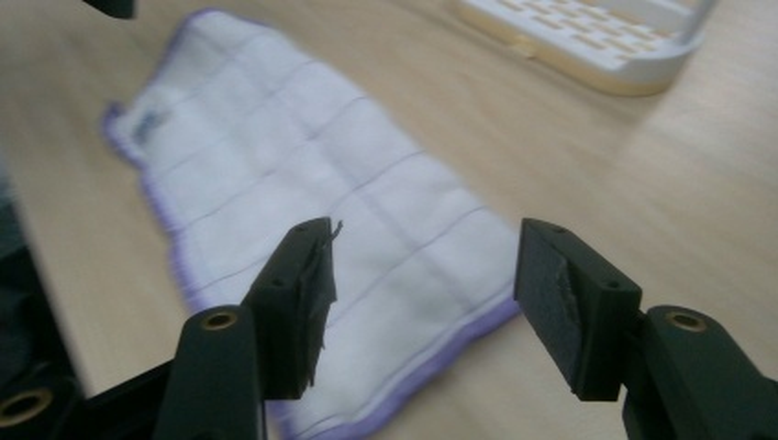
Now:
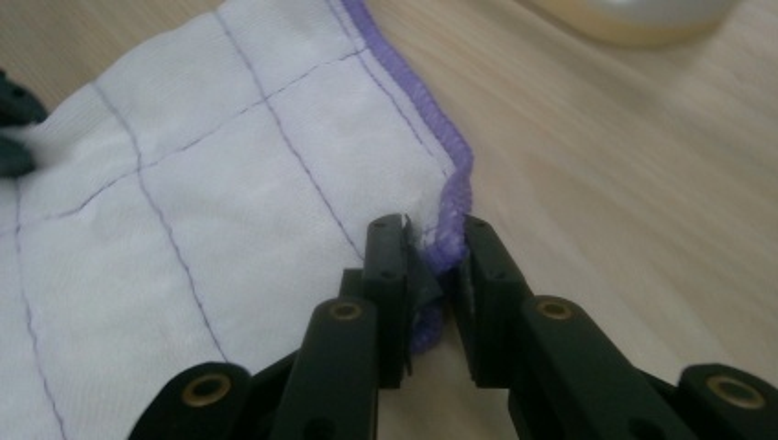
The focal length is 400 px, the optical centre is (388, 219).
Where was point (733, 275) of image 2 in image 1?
[685, 202]
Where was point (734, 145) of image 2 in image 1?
[682, 143]
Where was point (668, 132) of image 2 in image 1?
[646, 136]
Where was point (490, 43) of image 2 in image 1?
[542, 90]
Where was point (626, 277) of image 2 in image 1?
[627, 201]
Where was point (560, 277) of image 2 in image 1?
[589, 200]
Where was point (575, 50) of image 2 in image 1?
[591, 95]
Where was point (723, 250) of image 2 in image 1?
[679, 190]
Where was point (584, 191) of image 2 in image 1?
[600, 161]
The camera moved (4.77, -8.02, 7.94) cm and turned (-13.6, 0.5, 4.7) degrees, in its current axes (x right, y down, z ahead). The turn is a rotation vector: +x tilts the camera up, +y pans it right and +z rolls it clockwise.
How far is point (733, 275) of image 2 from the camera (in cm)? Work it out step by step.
Match in image 1: (685, 202)
Lens distortion: small
Without the rotation = (685, 202) rotated by (13.6, -0.5, -4.7) degrees = (687, 79)
Shift in y = 79 - 275 = -196 px
Pixels from centre = 79 - 219 = -140 px
Depth = (focal length * move down - pixels from centre * move ahead) / shift = (400 * (-8.02) - (-140) * 7.94) / (-196) = (-3208 - (-1111.6)) / (-196) = -2096.4 / (-196) = 10.7 cm
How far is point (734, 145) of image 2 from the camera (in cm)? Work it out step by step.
Match in image 1: (682, 143)
Lens distortion: small
Without the rotation = (682, 143) rotated by (13.6, -0.5, -4.7) degrees = (690, 12)
Shift in y = 12 - 145 = -133 px
Pixels from centre = 12 - 219 = -207 px
Depth = (focal length * move down - pixels from centre * move ahead) / shift = (400 * (-8.02) - (-207) * 7.94) / (-133) = (-3208 - (-1643.58)) / (-133) = -1564.42 / (-133) = 11.8 cm
